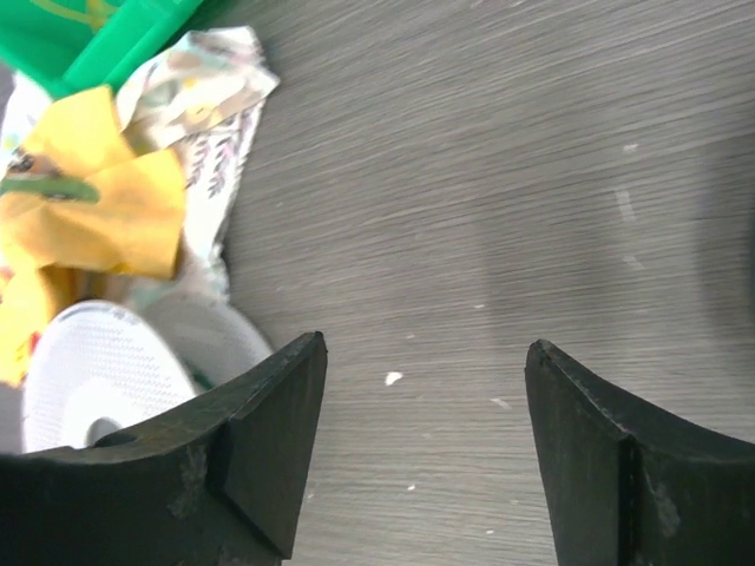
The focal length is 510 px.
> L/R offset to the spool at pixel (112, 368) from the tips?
18.7 cm left
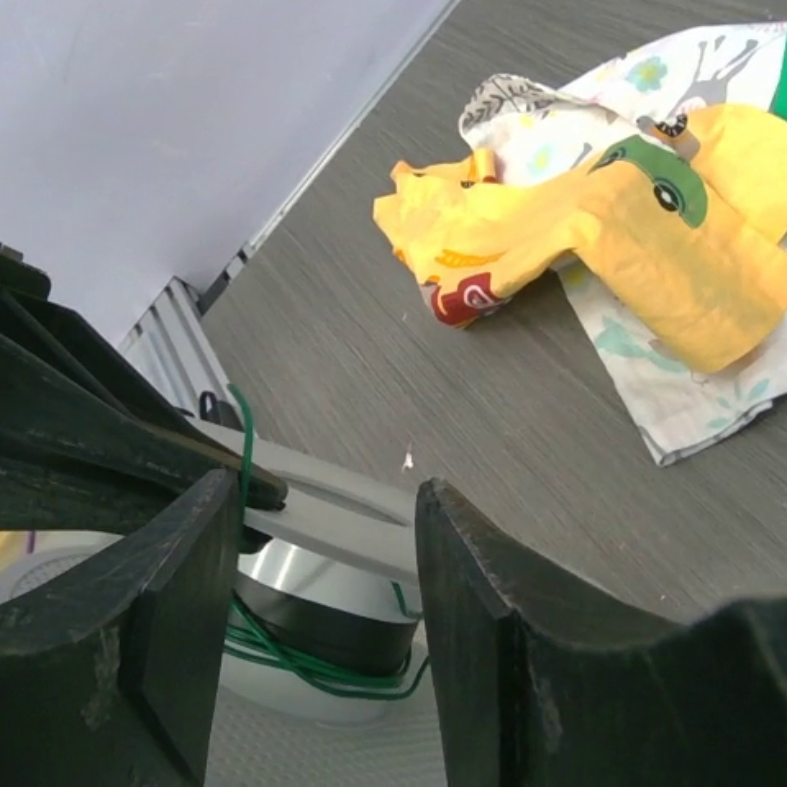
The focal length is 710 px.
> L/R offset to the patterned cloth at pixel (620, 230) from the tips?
15.0 cm right
